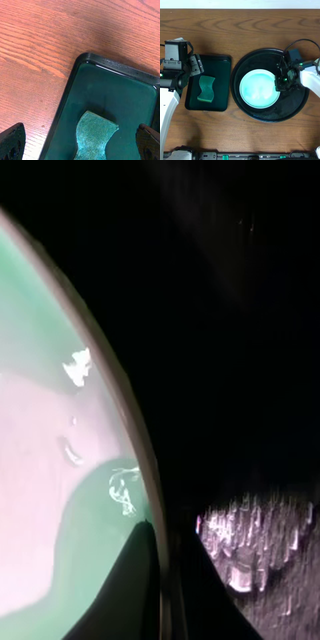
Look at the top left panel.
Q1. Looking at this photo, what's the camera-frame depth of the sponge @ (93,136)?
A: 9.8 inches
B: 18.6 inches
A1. A

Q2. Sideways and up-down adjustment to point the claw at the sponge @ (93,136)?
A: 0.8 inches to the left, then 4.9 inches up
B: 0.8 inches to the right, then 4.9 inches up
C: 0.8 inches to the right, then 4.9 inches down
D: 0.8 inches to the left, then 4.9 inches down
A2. C

